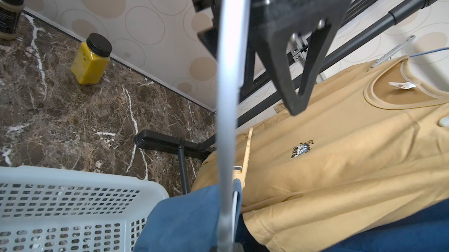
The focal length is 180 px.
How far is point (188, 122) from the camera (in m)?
0.652
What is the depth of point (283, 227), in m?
0.221
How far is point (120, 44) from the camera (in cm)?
55.0
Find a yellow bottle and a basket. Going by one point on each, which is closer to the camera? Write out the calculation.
Yellow bottle: at (91, 61), depth ≈ 37.4 cm
Basket: at (52, 226), depth ≈ 28.8 cm
Compare the depths: 28.8 < 37.4
Closer: basket
